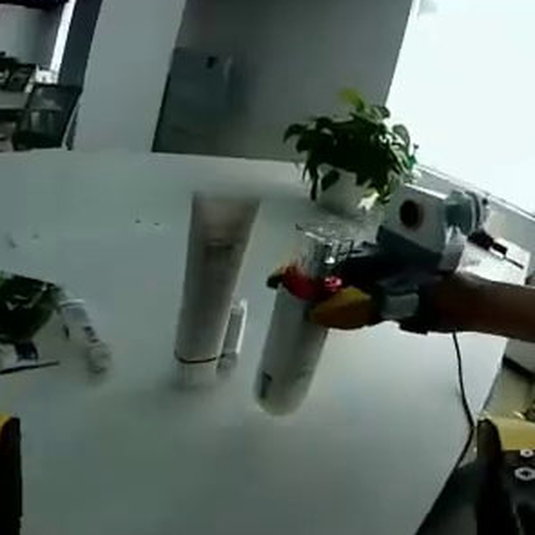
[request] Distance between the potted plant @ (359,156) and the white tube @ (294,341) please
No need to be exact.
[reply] Close to 0.85 metres.
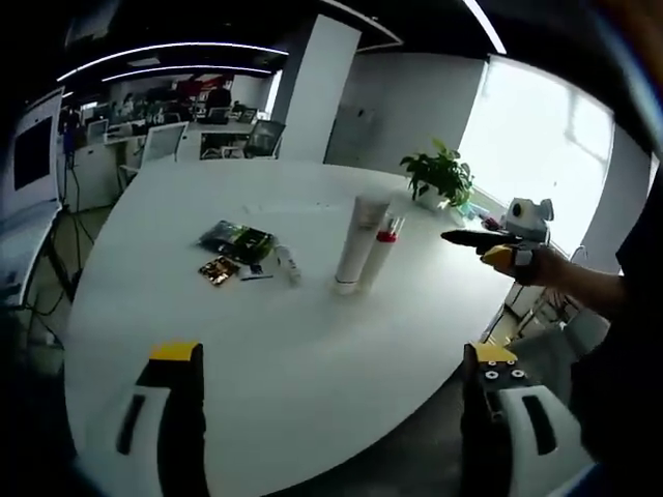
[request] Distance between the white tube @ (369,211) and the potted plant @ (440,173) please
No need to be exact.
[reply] Close to 0.84 metres.
